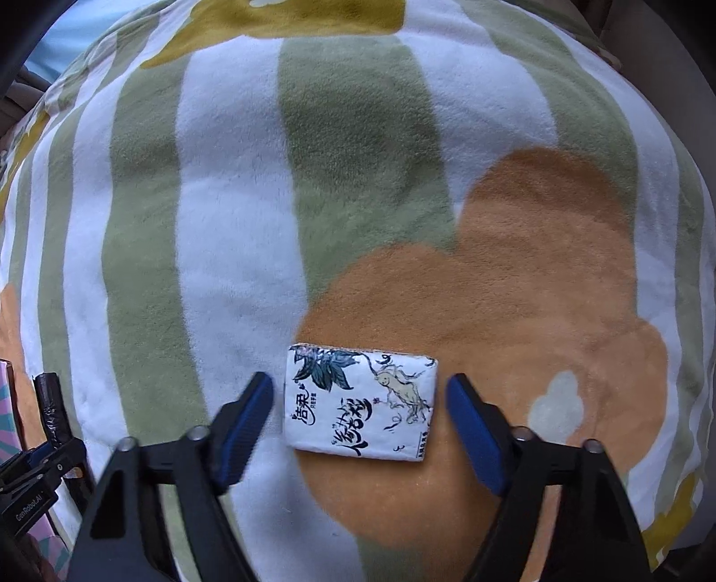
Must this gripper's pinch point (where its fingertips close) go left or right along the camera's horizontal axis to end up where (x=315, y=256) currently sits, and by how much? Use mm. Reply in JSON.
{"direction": "left", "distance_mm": 20}

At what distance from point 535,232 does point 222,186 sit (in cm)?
15.8

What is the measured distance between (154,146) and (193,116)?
3.2cm

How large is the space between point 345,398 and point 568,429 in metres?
0.123

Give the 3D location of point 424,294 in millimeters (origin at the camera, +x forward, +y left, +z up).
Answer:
(115, -28, 3)

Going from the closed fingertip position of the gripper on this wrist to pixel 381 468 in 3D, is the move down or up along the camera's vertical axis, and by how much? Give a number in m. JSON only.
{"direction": "down", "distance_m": 0.040}

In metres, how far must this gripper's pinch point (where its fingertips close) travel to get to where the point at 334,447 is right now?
0.038

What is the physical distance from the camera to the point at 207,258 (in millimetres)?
117

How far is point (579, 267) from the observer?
111 mm

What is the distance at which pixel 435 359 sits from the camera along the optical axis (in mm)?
105

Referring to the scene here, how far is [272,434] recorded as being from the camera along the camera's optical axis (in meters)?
0.114

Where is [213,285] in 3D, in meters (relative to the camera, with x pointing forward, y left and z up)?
(0.116, 0.068, 0.008)

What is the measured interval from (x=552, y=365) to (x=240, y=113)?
206 millimetres

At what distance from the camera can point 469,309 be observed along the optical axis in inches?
4.49

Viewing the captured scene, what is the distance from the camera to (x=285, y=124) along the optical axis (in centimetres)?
11.0

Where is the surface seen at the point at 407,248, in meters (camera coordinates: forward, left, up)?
(0.116, -0.021, 0.024)

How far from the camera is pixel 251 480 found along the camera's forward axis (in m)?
0.111

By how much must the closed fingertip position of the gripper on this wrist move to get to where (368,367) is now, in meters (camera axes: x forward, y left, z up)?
(-0.025, -0.003, 0.011)

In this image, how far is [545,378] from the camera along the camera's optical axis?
10.8 cm

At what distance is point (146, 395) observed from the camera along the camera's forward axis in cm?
11.3

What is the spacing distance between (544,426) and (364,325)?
0.107m

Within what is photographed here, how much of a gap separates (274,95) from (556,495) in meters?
0.270
